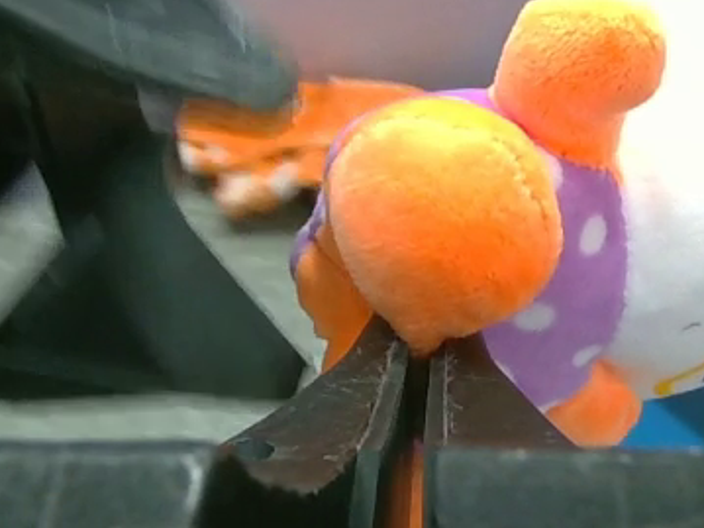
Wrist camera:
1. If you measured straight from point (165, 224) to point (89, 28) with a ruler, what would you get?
9 cm.
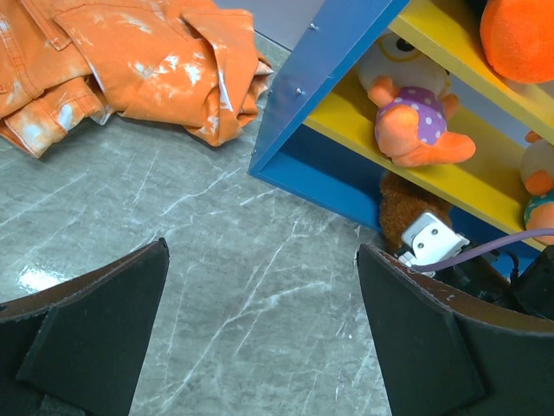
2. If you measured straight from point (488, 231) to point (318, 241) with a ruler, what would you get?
40 cm.
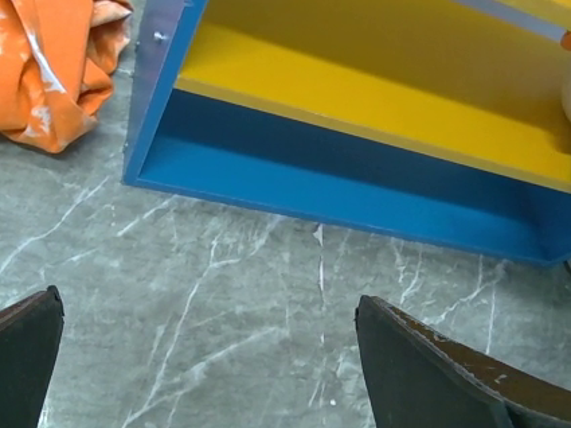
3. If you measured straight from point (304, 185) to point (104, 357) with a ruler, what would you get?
26 cm.
